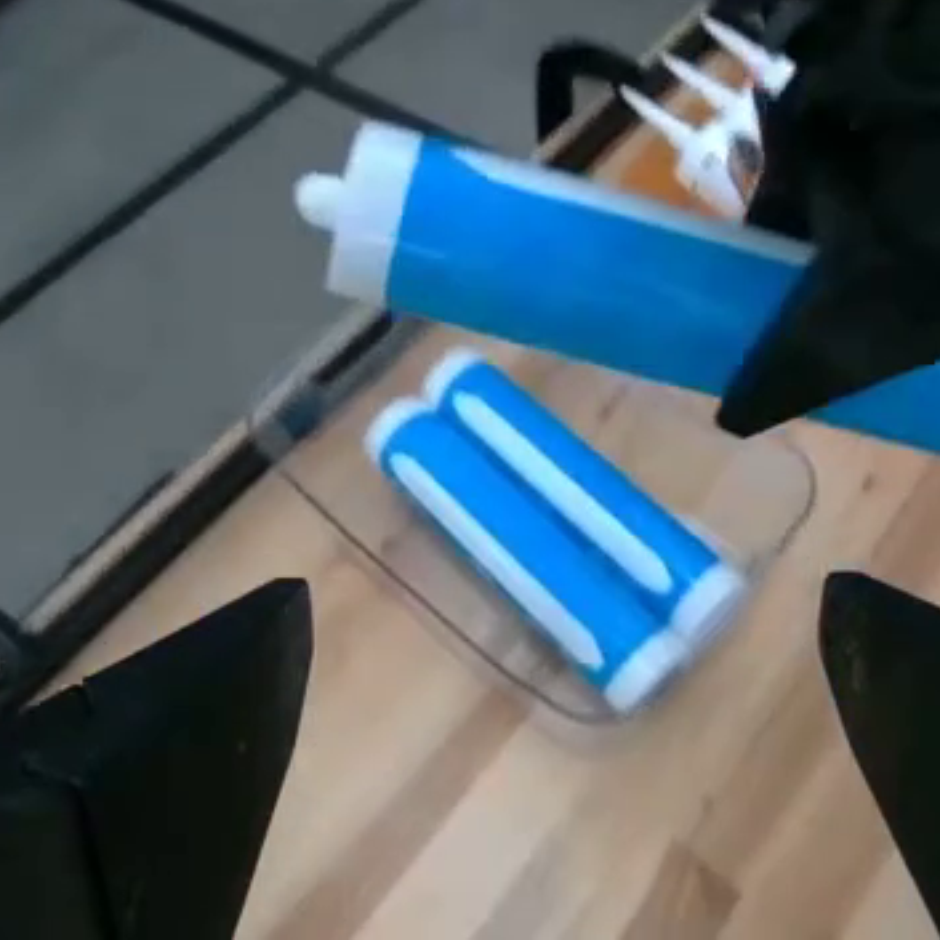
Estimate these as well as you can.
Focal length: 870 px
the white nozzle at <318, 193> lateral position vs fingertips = left by 2 in
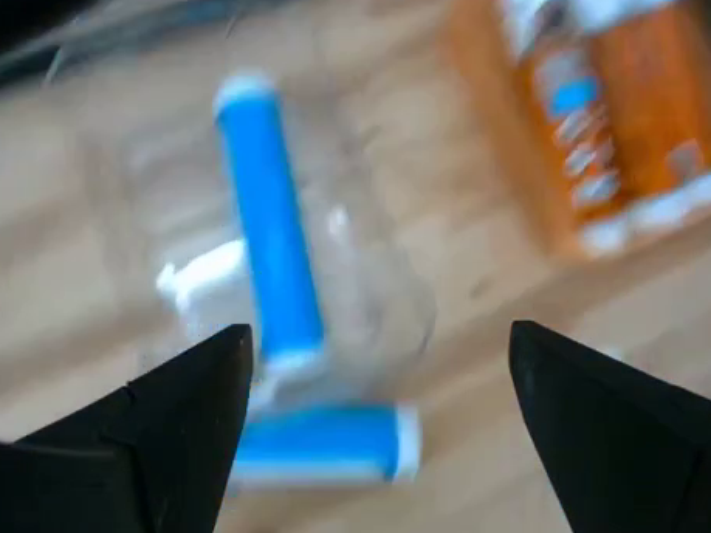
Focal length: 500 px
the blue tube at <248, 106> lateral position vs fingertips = left by 3 in
